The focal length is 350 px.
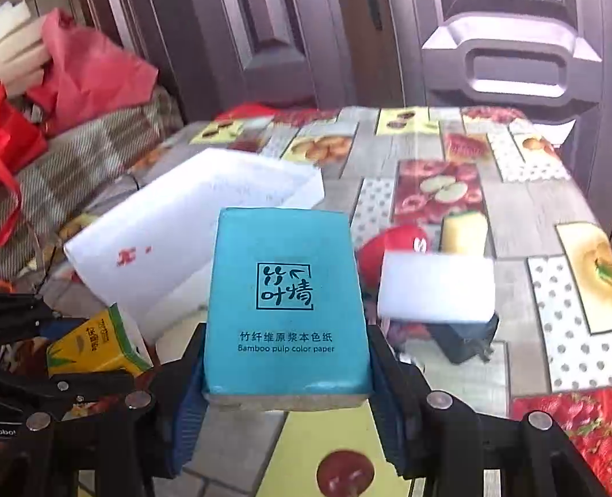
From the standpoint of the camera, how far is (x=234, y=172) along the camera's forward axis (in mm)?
562

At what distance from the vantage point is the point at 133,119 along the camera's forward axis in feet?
2.460

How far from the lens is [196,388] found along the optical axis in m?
0.088

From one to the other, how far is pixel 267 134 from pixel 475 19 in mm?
602

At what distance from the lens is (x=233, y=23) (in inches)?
34.56

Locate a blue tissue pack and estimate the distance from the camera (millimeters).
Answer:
(286, 300), 109 millimeters

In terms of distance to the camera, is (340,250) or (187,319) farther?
(187,319)

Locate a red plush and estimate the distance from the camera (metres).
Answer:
(385,243), 0.288 metres

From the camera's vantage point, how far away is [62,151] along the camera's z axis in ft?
2.020

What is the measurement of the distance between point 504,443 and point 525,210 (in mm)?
396

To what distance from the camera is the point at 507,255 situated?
1.094 ft

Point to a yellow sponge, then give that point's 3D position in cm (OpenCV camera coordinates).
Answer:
(462,232), at (14.1, -1.3, 29.6)

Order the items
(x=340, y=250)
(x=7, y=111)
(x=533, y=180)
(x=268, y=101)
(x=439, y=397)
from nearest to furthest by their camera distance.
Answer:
(x=439, y=397) < (x=340, y=250) < (x=533, y=180) < (x=7, y=111) < (x=268, y=101)

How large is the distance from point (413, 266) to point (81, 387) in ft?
0.782

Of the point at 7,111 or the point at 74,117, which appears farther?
the point at 74,117

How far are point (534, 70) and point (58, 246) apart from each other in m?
1.122

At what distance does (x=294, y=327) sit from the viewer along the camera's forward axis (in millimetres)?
104

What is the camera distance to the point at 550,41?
2.018 feet

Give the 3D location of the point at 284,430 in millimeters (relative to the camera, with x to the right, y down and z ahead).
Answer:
(-15, 134, 237)

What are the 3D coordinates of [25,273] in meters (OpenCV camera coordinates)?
(-0.464, 0.046, 0.453)

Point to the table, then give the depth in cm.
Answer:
[580,322], 24.3 cm
